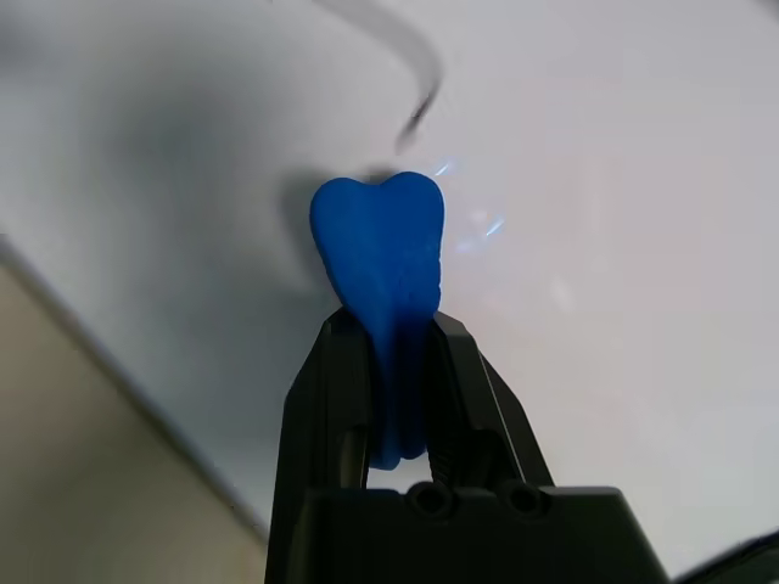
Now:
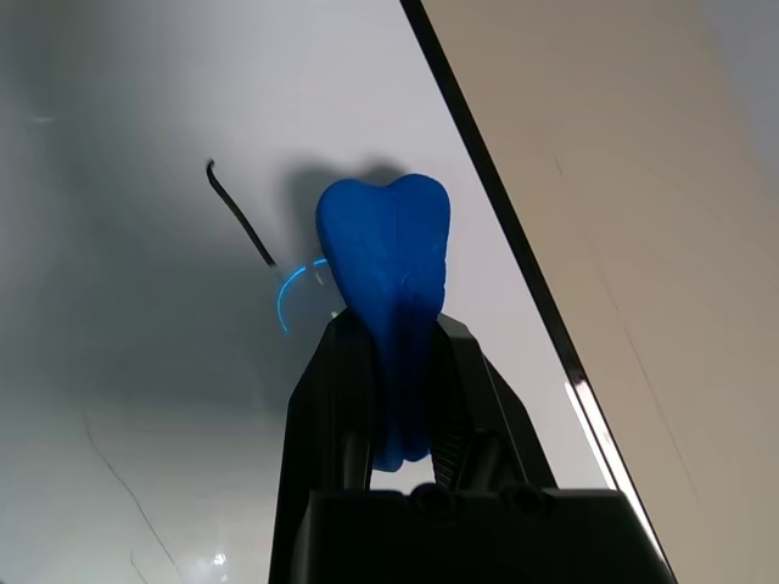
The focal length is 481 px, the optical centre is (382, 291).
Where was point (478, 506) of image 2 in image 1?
on the gripper
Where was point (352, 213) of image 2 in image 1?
moved
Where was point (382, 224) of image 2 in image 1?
moved
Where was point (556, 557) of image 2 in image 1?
on the gripper
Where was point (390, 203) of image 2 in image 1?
moved
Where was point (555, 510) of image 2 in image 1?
on the gripper
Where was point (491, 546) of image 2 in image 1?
on the gripper
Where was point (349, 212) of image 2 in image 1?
moved
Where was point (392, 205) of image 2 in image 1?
moved
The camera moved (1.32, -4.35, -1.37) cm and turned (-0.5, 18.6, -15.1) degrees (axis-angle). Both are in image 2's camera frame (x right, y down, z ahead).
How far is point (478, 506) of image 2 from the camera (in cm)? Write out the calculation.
Match in image 1: it moves with the camera, so can't triangulate
Depth by eye ≈ 6.4 cm
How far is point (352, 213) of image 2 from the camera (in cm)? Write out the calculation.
Match in image 1: it moved, so can't triangulate
Depth by eye ≈ 11.9 cm
